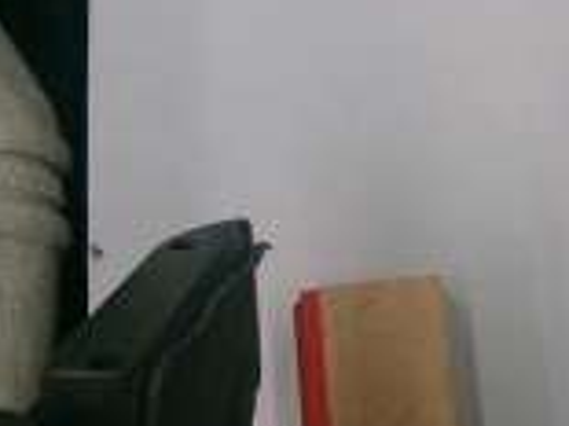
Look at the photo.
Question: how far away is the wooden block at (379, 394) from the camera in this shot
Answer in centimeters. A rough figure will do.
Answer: 12 centimeters

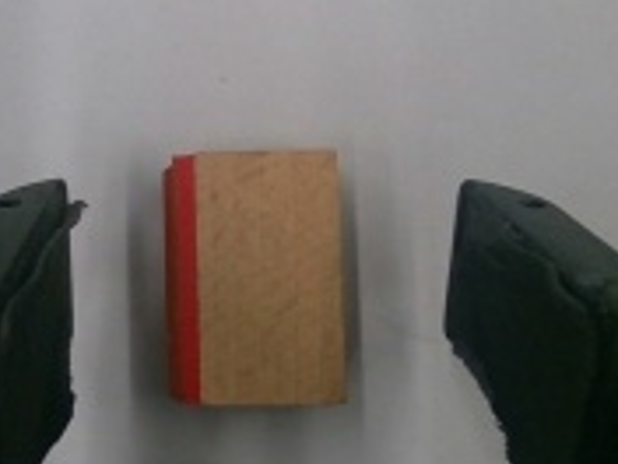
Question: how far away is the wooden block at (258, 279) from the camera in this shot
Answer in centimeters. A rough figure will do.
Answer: 10 centimeters

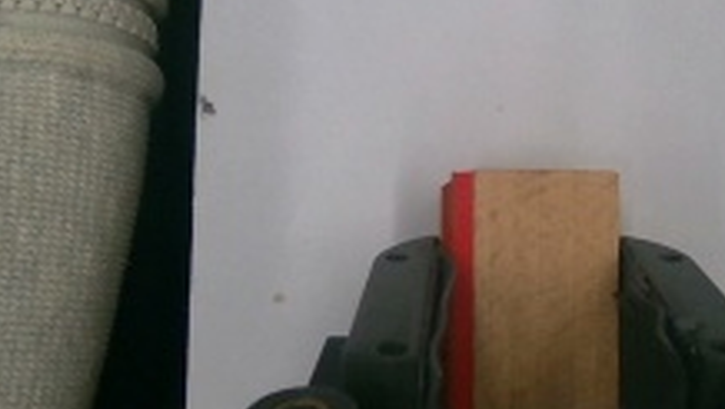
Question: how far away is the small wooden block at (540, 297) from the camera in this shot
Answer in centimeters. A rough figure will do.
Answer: 8 centimeters

